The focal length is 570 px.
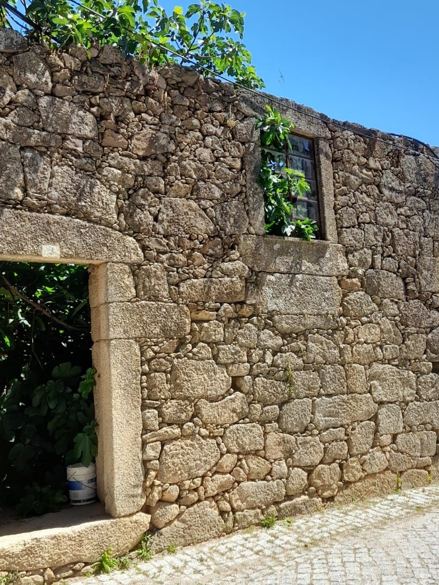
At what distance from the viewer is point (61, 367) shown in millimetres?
4582

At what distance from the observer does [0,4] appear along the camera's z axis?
4.03 m

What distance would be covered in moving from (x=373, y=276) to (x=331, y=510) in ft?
7.76

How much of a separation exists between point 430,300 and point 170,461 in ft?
12.1

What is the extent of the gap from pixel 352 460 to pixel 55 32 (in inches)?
179

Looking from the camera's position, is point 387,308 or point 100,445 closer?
point 100,445

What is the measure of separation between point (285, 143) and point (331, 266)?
1276 millimetres

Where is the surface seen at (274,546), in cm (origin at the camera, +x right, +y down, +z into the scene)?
(43, 197, 441)

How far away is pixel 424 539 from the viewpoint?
14.6ft

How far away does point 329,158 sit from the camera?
233 inches

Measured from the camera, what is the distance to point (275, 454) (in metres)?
4.99

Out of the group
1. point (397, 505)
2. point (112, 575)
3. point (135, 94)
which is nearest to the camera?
point (112, 575)

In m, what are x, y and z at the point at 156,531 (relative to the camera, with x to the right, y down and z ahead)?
(-0.47, 1.80, 4.27)

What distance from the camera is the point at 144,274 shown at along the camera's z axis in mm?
4440

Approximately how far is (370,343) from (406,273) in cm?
102

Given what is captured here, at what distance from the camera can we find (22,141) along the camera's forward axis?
400 cm

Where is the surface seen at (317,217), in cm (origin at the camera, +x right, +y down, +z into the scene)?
(99, -76, 583)

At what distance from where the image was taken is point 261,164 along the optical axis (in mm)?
5327

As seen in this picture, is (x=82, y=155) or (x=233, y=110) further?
(x=233, y=110)

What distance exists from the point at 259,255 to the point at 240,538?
2.38 metres

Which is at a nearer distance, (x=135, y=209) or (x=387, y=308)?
(x=135, y=209)

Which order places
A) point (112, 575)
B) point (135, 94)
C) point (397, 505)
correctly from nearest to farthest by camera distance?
1. point (112, 575)
2. point (135, 94)
3. point (397, 505)

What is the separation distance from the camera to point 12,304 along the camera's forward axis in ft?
15.8
